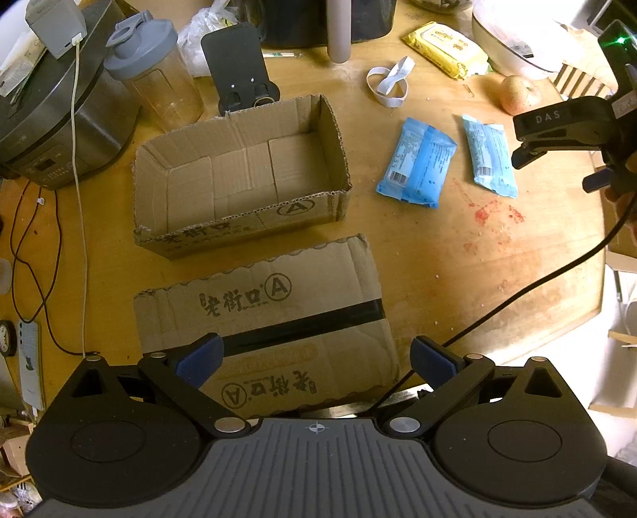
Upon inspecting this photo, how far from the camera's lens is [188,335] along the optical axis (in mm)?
237

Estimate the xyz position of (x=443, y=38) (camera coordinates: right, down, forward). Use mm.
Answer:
(216, -387, 350)

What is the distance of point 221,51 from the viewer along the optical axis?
0.261 meters

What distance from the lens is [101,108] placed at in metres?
0.260

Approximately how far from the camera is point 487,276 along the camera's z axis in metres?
0.328

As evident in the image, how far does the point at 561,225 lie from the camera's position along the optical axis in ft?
1.106

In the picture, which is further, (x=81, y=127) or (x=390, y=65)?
(x=390, y=65)

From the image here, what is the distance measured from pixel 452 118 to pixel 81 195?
59.5 cm

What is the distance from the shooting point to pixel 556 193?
1.135ft

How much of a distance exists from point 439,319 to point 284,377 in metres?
0.195

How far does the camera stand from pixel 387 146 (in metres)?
0.358

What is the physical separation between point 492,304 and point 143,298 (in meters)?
0.392

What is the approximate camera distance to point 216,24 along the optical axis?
0.305 m

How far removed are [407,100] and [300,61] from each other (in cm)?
18.2

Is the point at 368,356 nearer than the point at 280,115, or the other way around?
the point at 368,356

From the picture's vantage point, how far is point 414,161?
1.106 ft

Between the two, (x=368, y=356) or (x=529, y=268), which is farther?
(x=529, y=268)

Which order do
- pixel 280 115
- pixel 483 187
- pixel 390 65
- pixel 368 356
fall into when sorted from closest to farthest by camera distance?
pixel 368 356 → pixel 280 115 → pixel 483 187 → pixel 390 65

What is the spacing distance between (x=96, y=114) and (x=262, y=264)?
0.978 ft

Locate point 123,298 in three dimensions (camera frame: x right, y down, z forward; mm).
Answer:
(-254, 39, 329)

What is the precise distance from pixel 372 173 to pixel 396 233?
0.272 feet

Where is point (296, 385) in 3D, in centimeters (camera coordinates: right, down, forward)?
(-1.6, 9.6, 23.0)

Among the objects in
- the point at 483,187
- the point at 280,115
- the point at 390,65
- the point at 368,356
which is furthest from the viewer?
the point at 390,65
